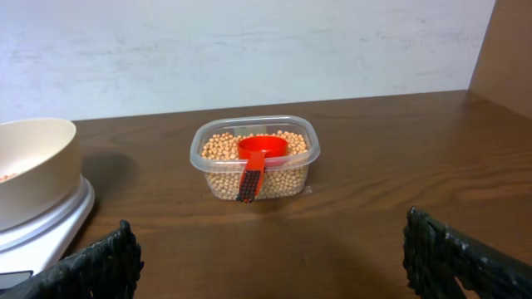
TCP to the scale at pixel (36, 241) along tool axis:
6 inches
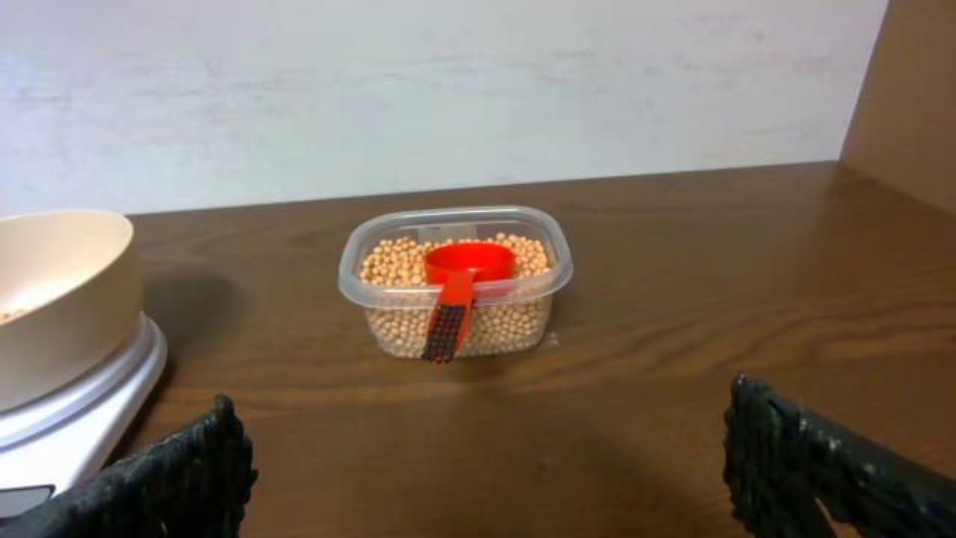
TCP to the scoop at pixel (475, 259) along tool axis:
10 inches
